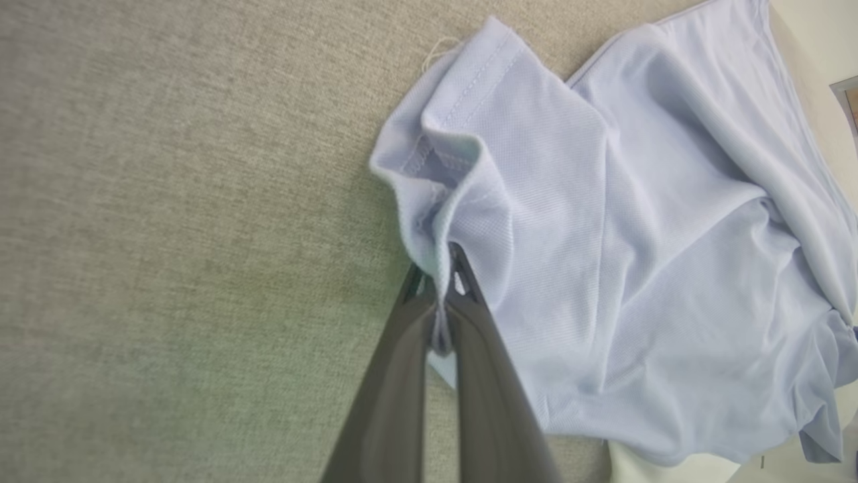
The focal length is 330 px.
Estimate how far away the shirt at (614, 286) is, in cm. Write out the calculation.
Actual span ≈ 20.0 cm
Endpoints: (611, 39), (617, 441)
Span in pixels = √((617 - 611)² + (441 - 39)²) = 402 px
Depth = focal length × actual span / span in pixels = 330 × 20.0 / 402 = 16.4 cm
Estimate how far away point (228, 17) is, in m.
0.098
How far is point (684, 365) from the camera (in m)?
0.177
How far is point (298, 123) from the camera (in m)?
0.106
